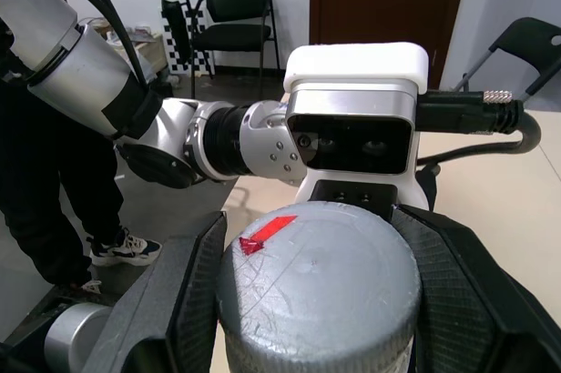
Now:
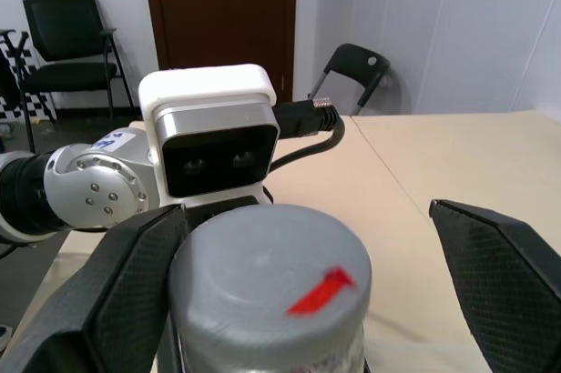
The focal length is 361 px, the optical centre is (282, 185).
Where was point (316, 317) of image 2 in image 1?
moved
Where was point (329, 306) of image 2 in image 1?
moved
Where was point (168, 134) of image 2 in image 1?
moved
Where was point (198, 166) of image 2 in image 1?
moved
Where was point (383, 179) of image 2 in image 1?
[551, 185]
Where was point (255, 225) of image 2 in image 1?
moved
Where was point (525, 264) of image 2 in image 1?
on the gripper
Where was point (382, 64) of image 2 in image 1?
out of view
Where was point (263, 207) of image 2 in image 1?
moved
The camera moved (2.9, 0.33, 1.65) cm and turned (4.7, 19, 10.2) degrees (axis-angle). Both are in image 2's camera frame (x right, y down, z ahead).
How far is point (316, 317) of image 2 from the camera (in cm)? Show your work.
Match in image 1: it moved, so can't triangulate
Depth ≈ 6.9 cm
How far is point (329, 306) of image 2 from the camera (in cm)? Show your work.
Match in image 1: it moved, so can't triangulate
Depth ≈ 7.1 cm
